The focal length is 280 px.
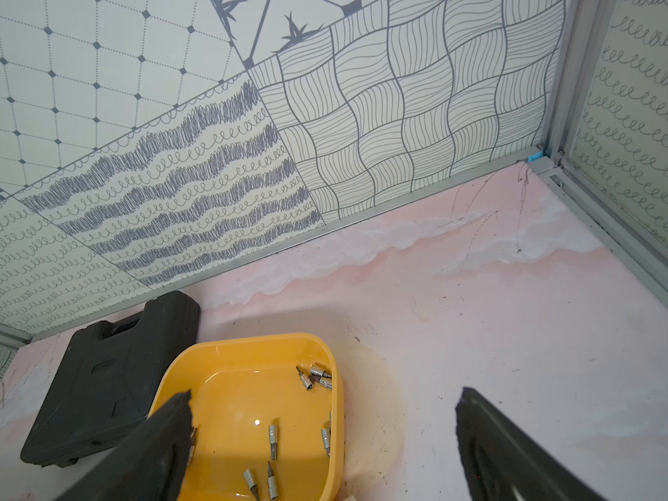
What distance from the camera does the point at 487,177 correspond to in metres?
0.45

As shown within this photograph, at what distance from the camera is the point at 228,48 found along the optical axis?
31.4 cm

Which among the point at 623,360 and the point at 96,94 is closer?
the point at 623,360

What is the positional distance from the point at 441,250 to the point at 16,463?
0.76 m

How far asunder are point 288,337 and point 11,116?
430mm

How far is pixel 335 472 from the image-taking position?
0.25 m

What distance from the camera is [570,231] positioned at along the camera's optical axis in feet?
1.19

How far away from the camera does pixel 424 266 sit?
402mm

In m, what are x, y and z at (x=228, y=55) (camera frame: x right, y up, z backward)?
(-0.125, 0.214, -0.319)

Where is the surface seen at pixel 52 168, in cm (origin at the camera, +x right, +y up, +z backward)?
(-40.5, 11.0, -38.0)

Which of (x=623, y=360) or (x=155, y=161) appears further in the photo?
(x=155, y=161)

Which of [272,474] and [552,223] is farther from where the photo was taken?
[552,223]

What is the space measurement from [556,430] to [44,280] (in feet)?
2.74

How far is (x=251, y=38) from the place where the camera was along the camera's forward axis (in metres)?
0.31

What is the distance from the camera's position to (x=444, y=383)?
316 mm

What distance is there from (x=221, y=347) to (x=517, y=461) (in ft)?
1.18

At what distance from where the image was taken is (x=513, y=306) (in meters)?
0.34
